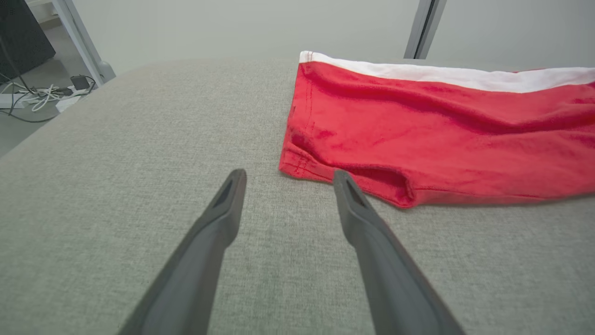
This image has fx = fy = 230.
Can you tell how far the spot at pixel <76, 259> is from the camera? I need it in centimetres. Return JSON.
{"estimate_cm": 13.9}
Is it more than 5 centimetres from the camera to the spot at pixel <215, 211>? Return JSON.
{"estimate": true}
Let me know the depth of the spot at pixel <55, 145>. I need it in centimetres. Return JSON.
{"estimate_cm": 22.8}
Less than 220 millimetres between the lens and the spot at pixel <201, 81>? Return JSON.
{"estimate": false}
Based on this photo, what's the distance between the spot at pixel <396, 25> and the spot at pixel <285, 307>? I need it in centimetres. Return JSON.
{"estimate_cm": 70.9}
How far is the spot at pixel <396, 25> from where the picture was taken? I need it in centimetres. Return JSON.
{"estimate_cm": 60.5}
